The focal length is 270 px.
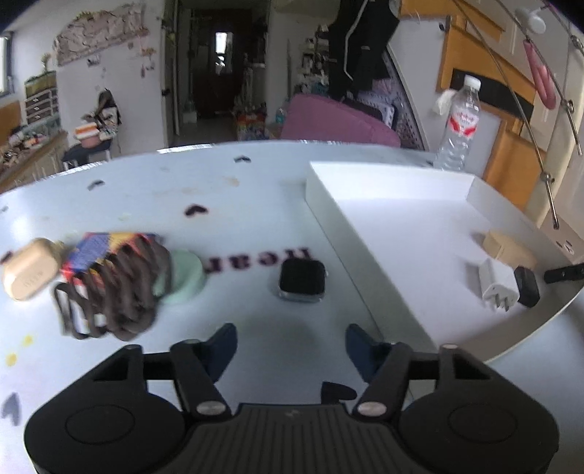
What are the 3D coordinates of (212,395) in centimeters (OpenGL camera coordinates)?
(-2.1, -3.5, -6.5)

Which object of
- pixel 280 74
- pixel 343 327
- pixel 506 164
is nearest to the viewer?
pixel 343 327

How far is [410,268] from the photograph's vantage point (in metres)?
0.25

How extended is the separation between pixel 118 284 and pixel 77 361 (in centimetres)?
7.4

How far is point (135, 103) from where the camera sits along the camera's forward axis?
1.91 meters

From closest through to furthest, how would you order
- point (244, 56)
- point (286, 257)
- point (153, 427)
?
point (153, 427) < point (286, 257) < point (244, 56)

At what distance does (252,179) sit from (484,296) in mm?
328

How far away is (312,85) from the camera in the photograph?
53.68 inches

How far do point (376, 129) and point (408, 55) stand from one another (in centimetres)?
30.1

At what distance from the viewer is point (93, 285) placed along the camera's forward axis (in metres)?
0.15

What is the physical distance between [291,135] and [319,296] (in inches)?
45.52

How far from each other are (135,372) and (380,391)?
0.243 feet

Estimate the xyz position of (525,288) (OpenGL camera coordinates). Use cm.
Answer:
(25.5, -2.5, -21.6)

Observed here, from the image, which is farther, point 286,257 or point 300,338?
point 286,257

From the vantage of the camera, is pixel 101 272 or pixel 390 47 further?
pixel 390 47

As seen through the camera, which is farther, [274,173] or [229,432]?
[274,173]

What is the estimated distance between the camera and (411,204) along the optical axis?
0.36 meters

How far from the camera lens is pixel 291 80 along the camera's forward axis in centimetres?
210.6

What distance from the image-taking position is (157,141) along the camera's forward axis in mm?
2238

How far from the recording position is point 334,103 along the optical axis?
2.941ft

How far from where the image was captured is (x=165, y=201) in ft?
1.03

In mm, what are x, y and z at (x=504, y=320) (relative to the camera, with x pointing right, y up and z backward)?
(212, -54, -208)

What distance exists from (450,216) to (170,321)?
0.38 meters
